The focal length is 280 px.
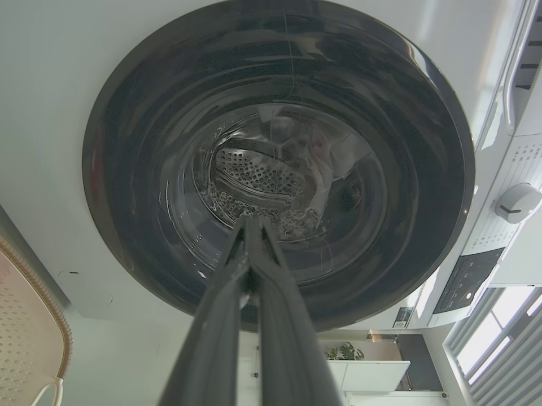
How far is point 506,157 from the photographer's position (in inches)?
13.72

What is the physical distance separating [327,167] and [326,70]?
135mm

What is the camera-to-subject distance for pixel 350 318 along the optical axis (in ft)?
1.523

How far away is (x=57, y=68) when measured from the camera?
0.287m

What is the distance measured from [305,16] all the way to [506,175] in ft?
1.044

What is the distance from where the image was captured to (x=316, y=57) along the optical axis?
0.273 meters

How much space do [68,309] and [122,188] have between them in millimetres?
443

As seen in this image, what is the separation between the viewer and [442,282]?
1.529 ft

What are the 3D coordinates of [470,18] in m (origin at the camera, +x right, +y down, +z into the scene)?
(0.186, -0.172, 0.269)

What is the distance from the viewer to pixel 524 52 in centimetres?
28.5

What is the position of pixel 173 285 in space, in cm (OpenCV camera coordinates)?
(-16.2, 13.8, 44.0)

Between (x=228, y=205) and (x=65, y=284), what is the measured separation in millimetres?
381

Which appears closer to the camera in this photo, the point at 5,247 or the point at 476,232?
the point at 5,247

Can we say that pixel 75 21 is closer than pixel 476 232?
Yes

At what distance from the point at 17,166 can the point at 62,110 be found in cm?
13.0

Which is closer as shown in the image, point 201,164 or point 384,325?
point 201,164

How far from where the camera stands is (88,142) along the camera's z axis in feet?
0.999

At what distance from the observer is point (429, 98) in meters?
0.282

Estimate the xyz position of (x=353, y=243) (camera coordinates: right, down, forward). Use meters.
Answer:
(0.123, 0.061, 0.419)

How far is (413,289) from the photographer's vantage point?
0.415 metres

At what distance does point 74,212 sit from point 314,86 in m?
0.385
